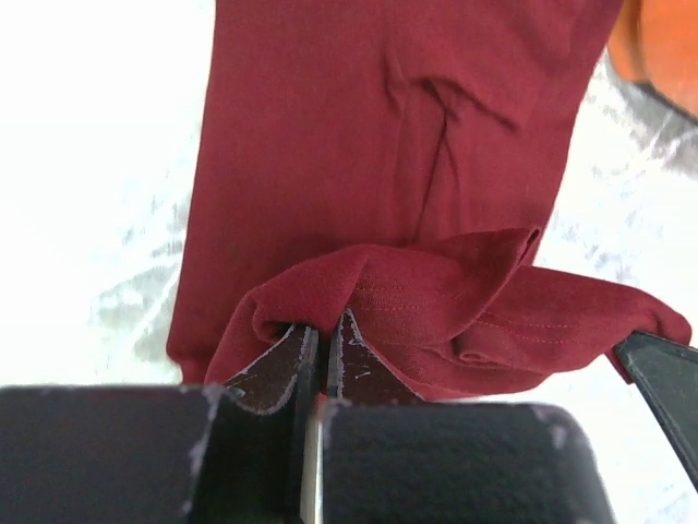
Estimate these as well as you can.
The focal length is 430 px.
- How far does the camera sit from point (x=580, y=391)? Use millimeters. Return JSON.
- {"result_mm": 399}
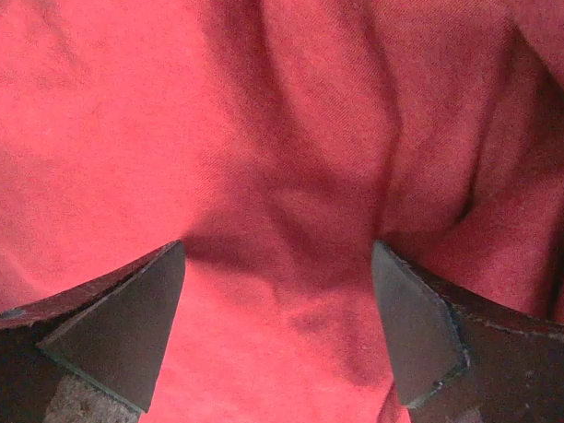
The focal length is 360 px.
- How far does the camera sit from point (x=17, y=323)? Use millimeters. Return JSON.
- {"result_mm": 66}
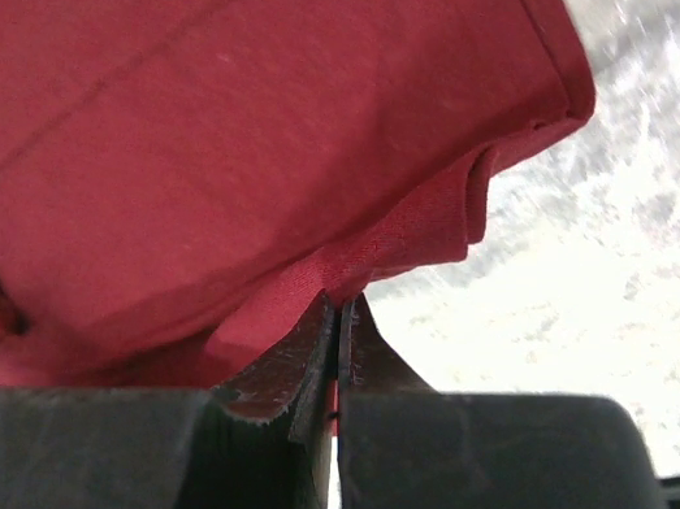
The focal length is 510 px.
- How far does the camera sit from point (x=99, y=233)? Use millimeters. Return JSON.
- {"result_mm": 304}
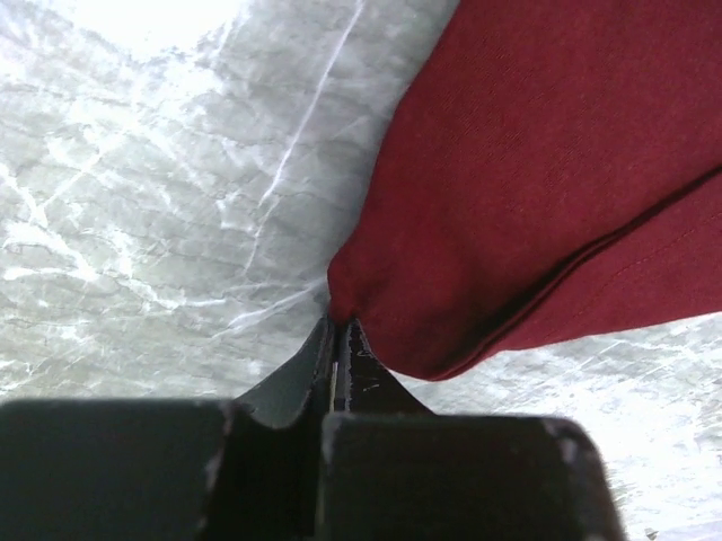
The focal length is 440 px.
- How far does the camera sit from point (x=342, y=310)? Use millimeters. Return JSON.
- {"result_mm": 142}
